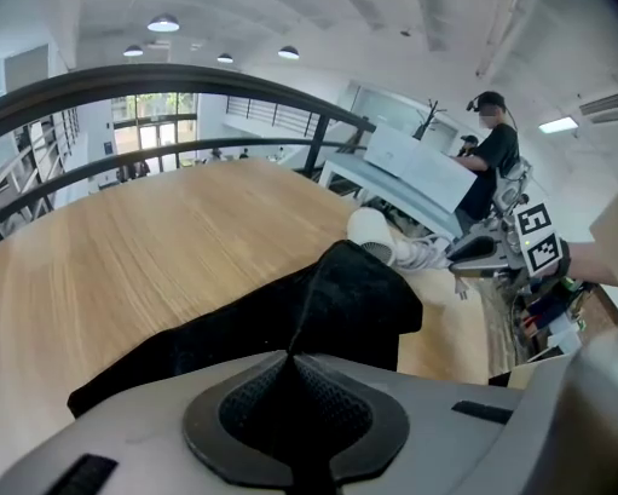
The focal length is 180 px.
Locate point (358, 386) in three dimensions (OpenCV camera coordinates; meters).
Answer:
(0.022, 0.057, 0.063)

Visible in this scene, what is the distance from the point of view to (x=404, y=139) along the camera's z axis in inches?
38.07

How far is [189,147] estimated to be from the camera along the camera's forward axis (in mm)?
474

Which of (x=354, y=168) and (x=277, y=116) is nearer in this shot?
(x=354, y=168)

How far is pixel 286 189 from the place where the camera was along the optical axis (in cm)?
45.0

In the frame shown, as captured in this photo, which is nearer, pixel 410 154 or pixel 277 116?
pixel 410 154

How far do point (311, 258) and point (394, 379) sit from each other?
0.225 m

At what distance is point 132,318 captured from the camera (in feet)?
0.419

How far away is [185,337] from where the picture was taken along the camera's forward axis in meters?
0.131

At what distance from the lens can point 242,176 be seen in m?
0.441

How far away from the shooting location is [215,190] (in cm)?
35.3

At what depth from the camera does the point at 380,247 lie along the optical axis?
26.7cm

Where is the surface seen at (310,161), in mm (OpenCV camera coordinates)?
(15, -539, 1106)

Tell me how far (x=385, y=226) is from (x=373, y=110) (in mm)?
6482

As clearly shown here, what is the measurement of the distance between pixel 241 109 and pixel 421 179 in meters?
7.160

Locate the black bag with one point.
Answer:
[361, 305]

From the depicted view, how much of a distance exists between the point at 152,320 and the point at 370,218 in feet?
1.114

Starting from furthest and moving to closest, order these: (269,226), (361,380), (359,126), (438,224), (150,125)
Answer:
(150,125) → (359,126) → (438,224) → (269,226) → (361,380)
